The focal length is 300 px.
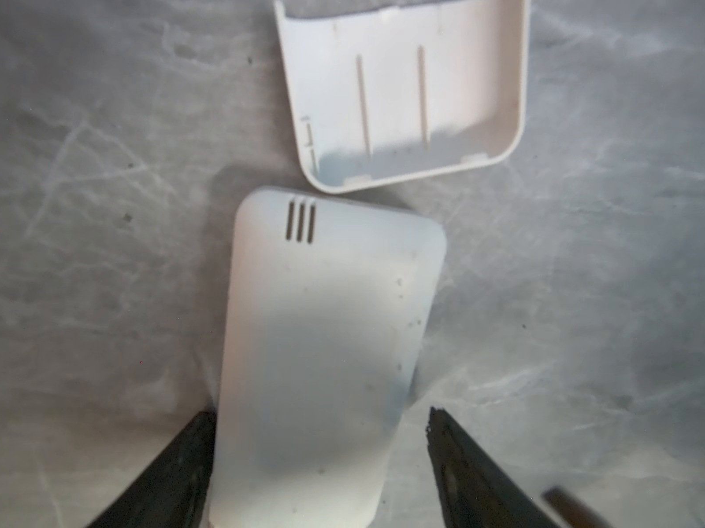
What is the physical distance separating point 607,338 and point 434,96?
108 mm

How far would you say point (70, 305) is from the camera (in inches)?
2.88

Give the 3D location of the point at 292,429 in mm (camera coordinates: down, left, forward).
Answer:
(43, 17, 81)

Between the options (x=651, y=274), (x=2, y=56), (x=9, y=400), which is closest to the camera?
(x=2, y=56)

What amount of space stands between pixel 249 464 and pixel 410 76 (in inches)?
4.25

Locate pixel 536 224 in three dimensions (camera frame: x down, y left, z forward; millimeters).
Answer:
(-12, -58, 100)

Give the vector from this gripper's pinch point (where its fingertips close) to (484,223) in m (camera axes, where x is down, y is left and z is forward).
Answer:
(-0.061, -0.051, 0.001)

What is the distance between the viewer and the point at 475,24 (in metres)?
0.078

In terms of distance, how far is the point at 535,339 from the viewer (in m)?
0.114

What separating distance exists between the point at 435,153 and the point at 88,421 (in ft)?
0.420

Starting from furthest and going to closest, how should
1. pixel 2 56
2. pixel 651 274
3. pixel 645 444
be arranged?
pixel 645 444
pixel 651 274
pixel 2 56

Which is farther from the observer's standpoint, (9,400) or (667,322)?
(667,322)

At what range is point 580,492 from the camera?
14.7 cm

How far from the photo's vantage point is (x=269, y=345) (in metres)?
0.074

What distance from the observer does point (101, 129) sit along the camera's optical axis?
2.53 inches

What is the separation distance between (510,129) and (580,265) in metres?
0.053

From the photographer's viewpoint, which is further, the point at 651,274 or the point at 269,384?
the point at 651,274

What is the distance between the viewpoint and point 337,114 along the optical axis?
2.98 inches

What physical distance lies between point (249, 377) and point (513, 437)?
0.364 feet

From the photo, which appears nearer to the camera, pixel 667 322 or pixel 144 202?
pixel 144 202

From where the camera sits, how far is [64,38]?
58 millimetres

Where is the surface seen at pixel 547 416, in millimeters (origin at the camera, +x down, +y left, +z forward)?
(57, -77, 128)

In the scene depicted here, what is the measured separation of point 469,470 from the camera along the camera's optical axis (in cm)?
8.0

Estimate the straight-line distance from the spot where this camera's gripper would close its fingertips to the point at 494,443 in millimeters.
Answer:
76

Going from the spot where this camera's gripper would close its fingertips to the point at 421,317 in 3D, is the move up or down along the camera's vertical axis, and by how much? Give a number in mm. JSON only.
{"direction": "up", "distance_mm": 36}

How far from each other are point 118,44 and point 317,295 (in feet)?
0.230

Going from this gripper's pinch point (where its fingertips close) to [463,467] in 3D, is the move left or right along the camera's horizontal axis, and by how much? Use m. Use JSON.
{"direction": "right", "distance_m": 0.039}
